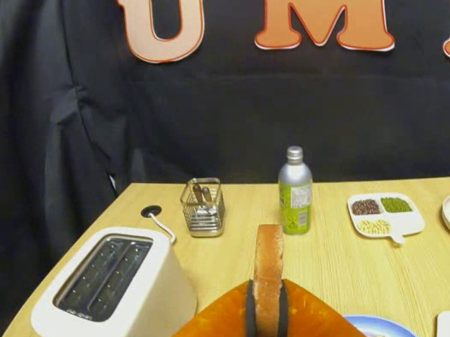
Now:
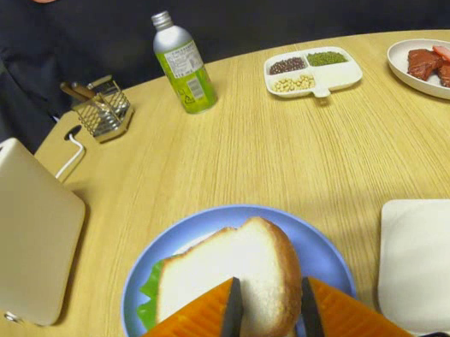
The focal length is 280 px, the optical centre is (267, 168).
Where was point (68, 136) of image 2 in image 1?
[147, 213]
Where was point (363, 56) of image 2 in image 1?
[423, 206]
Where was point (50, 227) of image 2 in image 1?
[182, 319]
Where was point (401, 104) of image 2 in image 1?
[448, 249]
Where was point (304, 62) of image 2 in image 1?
[380, 206]
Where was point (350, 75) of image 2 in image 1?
[416, 225]
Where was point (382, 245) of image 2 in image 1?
out of view
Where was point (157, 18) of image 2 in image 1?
[293, 153]
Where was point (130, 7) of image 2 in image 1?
[231, 104]
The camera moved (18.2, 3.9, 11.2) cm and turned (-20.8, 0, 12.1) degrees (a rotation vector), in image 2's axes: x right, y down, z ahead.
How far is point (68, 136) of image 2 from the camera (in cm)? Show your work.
Same point in image 1: (147, 213)
Lens distortion: too large to triangulate
Depth by eye ≈ 54.0 cm
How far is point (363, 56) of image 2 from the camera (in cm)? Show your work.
Same point in image 1: (423, 206)
Lens distortion: too large to triangulate
Depth by eye ≈ 48.9 cm
